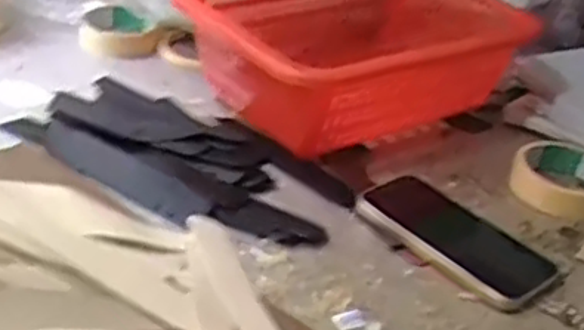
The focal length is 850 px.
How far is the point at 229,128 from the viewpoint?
782 mm

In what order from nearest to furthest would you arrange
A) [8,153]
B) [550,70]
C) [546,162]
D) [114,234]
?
[114,234], [8,153], [546,162], [550,70]

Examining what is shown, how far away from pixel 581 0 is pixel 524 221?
0.43 metres

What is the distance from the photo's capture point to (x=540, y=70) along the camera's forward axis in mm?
901

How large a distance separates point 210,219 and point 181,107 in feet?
0.65

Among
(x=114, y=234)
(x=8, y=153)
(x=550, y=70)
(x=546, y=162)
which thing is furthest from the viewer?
(x=550, y=70)

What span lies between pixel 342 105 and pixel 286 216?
10.7 cm

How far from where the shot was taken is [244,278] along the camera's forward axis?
0.61 metres

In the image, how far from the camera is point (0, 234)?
0.52 meters

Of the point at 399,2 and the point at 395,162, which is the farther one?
the point at 399,2

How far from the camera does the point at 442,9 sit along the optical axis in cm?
89.7

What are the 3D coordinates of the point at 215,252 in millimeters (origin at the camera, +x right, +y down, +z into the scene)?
(-56, 64, 626)

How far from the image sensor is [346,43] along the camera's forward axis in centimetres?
96.8

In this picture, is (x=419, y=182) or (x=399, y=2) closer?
(x=419, y=182)

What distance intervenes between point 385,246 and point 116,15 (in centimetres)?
45.6

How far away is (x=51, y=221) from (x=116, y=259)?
0.183ft

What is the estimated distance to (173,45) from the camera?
0.93 metres

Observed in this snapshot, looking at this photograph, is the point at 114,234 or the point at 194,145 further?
the point at 194,145

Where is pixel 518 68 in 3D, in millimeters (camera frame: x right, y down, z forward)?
(235, -100, 884)

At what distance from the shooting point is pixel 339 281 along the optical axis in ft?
2.06

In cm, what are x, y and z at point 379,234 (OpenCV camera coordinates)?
(7.0, 5.6, 68.4)

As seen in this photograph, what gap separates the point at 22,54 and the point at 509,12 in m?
0.50

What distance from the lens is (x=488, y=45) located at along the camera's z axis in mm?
810
